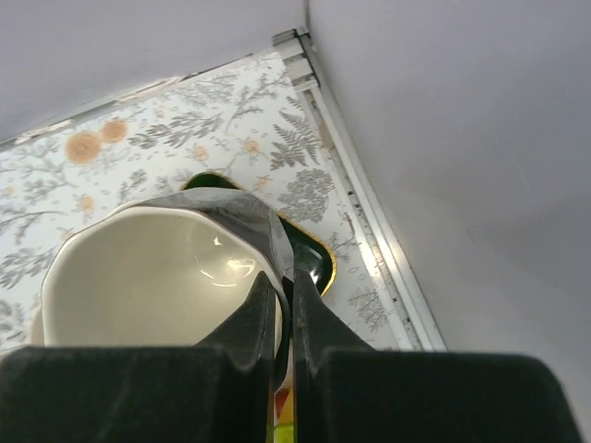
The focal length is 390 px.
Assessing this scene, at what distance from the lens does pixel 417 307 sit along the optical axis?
0.417 meters

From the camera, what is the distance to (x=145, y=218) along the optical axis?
0.127m

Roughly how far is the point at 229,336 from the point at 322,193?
0.344 meters

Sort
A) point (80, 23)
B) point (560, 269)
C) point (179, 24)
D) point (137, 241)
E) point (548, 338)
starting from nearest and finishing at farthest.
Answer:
point (137, 241) → point (560, 269) → point (548, 338) → point (80, 23) → point (179, 24)

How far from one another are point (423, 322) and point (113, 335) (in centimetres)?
34.5

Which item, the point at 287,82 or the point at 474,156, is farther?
the point at 287,82

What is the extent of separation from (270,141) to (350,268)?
0.542 feet

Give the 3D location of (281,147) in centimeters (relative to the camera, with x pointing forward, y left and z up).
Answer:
(43.3, 1.6, 8.2)

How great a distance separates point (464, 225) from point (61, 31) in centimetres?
38.3

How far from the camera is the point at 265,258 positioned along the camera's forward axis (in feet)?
0.396

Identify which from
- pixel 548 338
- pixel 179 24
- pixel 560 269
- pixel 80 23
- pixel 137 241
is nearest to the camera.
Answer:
pixel 137 241

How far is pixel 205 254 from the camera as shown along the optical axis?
0.186 metres

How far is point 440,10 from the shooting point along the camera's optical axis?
0.211 meters

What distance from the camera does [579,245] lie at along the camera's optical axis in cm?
17.8

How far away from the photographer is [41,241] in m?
0.417

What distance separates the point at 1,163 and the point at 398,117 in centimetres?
43.9

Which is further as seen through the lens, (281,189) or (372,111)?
(281,189)

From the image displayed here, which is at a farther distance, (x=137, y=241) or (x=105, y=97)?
(x=105, y=97)

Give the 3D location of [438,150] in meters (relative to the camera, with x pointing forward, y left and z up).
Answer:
(0.269, -0.099, 0.049)

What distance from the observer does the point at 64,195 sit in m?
0.427

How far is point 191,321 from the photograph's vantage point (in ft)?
0.561

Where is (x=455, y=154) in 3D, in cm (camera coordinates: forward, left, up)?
(25.0, -10.3, 4.3)
